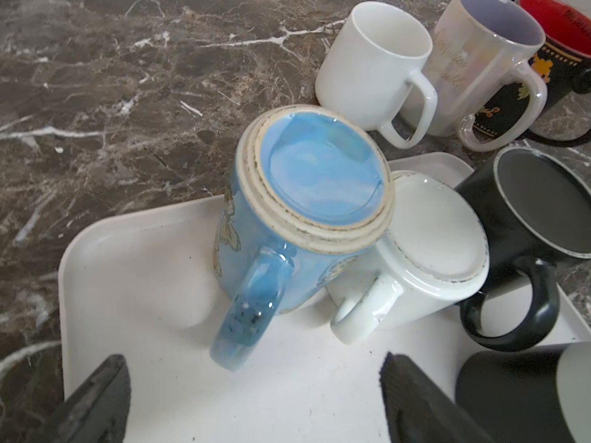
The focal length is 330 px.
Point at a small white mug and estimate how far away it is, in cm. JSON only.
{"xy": [370, 73], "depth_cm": 29.9}
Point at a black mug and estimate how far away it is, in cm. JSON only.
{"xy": [539, 211], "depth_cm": 20.5}
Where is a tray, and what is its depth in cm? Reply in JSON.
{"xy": [288, 418], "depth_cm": 20.2}
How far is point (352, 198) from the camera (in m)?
0.154
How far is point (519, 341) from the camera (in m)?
0.197
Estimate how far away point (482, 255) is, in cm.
19.5
